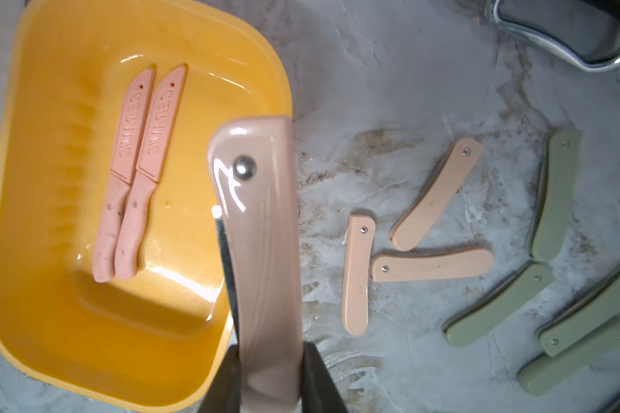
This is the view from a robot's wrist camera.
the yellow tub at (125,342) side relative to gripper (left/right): left
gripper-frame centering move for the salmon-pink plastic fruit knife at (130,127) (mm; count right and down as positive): -114, -52
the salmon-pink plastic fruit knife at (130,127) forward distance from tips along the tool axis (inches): 5.8
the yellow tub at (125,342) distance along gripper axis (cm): 7.7
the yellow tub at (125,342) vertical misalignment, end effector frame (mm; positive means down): 91
